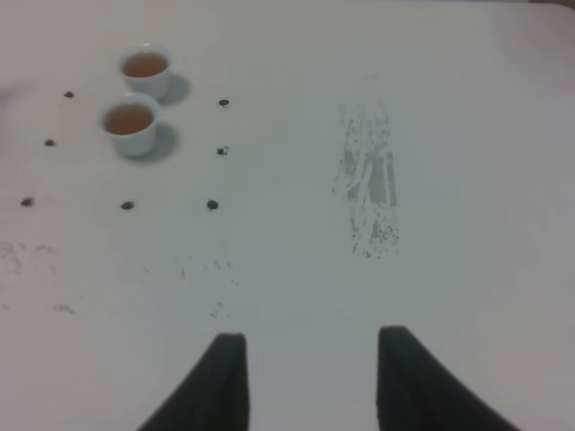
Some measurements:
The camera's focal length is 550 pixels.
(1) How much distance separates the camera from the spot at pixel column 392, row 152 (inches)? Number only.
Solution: 20
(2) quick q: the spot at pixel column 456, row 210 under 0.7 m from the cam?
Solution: Yep
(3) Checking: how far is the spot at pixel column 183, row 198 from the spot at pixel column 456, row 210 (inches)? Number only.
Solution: 9
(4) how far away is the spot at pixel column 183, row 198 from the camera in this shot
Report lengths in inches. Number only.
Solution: 19
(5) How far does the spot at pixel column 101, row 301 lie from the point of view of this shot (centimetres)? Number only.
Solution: 42
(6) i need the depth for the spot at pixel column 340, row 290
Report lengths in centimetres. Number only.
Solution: 42
